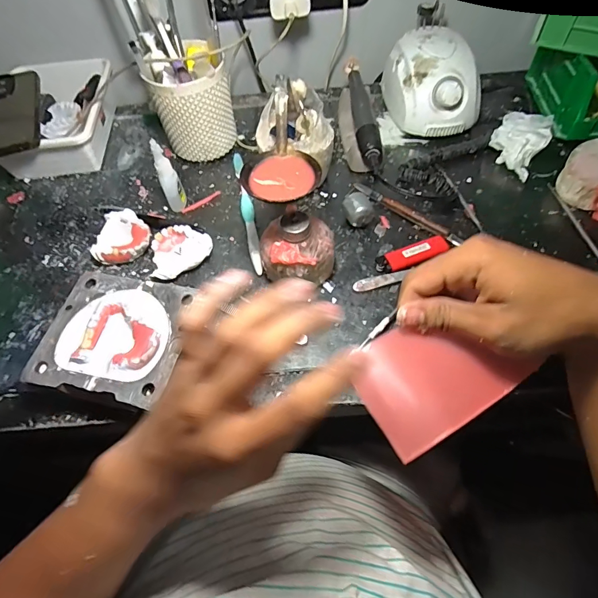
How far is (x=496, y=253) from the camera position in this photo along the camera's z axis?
0.251 metres

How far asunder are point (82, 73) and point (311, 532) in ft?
2.118

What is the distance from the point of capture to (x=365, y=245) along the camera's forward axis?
0.444 meters

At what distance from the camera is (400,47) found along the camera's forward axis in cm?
52.5

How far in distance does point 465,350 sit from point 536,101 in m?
0.451

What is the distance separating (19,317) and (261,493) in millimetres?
303

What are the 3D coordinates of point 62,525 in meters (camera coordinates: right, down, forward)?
(-0.153, 0.147, 0.260)

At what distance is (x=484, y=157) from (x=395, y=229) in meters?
0.171

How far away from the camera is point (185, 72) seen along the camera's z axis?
1.479 feet

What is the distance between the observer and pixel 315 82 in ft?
1.988

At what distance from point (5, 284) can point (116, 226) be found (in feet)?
0.435

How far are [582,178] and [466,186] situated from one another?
11.6 cm

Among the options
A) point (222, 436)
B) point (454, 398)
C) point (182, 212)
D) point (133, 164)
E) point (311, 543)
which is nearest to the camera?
point (222, 436)

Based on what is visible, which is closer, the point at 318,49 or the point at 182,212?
the point at 182,212

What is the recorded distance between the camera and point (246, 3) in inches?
20.50

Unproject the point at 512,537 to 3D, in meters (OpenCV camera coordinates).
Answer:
(0.375, 0.418, 0.703)

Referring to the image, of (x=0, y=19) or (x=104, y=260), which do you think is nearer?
(x=104, y=260)

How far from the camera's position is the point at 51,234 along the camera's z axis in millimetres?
473

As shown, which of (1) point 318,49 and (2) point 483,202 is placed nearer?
(2) point 483,202

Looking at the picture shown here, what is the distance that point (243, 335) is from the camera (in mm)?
207

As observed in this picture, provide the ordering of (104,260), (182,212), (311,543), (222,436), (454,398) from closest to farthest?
1. (222,436)
2. (454,398)
3. (311,543)
4. (104,260)
5. (182,212)

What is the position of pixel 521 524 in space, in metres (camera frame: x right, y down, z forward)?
(0.387, 0.393, 0.698)

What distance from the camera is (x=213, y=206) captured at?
1.595 ft
